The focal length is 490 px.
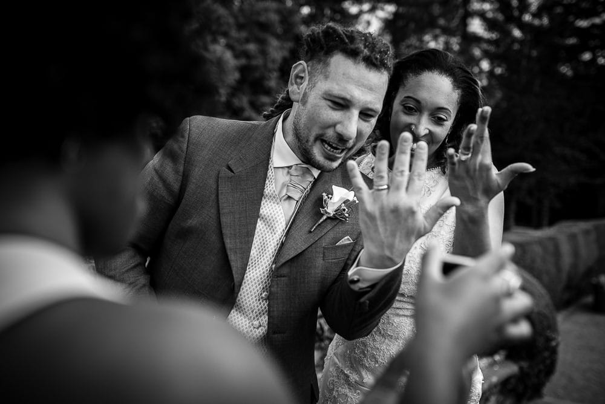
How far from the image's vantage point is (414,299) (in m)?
2.56

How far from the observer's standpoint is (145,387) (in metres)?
0.63

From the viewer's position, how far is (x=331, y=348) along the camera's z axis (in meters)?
2.78

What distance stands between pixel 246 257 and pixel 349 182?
2.09 ft

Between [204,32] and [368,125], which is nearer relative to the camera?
[204,32]

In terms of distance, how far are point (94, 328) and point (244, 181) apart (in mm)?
1551

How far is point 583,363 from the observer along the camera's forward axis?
7.27 m

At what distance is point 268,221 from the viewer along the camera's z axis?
2158 mm

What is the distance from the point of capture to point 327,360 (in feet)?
9.16

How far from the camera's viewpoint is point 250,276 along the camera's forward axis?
2.06 metres

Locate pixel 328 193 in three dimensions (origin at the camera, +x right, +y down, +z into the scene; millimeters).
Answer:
(117, -37, 2252)

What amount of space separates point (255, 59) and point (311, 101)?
5977mm

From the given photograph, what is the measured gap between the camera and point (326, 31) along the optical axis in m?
2.42

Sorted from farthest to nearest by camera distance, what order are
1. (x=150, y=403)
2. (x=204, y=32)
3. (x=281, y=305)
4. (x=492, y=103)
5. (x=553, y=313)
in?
(x=492, y=103) → (x=553, y=313) → (x=281, y=305) → (x=204, y=32) → (x=150, y=403)

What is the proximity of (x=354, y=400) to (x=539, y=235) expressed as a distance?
8521mm

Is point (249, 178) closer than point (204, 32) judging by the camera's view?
No

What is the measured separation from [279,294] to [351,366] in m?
0.83

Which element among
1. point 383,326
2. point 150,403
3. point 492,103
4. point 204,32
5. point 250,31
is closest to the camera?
point 150,403

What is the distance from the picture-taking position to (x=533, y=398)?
19.3 ft

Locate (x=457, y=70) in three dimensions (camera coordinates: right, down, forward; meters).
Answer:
(0.85, -0.72, 2.70)

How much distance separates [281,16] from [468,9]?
8.54m

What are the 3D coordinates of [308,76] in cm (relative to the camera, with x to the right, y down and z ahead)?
(3, -62, 244)

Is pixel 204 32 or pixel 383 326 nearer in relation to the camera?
pixel 204 32
